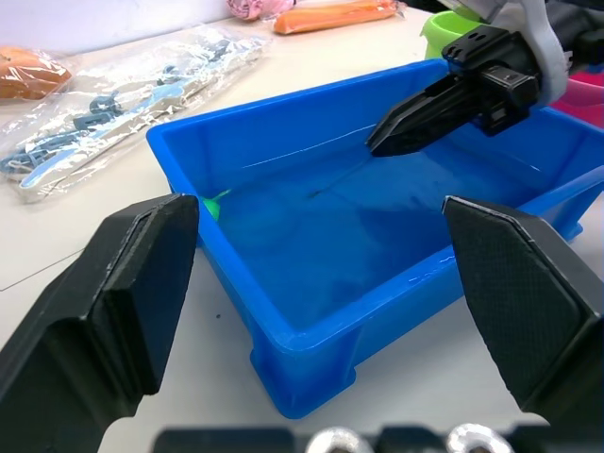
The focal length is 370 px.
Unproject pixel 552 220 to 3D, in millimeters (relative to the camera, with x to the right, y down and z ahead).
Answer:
(162, -3, 236)

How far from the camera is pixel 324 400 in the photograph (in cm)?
18.6

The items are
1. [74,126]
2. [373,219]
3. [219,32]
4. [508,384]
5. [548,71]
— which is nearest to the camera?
[508,384]

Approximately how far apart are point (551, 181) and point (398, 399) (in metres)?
0.198

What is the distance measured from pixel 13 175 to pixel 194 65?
0.812 feet

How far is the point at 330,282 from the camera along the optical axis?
9.24 inches

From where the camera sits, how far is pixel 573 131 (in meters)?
0.237

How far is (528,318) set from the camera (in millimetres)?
66

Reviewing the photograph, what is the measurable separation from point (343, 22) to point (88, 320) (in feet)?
2.407

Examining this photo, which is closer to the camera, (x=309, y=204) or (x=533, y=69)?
(x=533, y=69)

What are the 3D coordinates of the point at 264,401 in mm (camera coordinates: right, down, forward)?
(-19, 90, 188)

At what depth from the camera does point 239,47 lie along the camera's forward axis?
51.2cm

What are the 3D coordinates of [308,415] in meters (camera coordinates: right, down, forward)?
(0.003, 0.094, 0.182)

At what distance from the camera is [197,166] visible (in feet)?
0.900

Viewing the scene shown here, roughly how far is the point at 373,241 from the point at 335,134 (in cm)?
10.6

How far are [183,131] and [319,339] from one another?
0.595 ft

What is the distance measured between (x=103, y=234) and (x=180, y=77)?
434 millimetres

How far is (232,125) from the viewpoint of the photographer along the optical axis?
0.267 m

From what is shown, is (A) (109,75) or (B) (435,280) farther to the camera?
(A) (109,75)

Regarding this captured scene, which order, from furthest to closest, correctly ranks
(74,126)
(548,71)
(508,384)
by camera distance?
(74,126) > (548,71) > (508,384)

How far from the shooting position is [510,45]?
8.41 inches

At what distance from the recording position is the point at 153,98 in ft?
1.329

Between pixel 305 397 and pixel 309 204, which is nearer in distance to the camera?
pixel 305 397
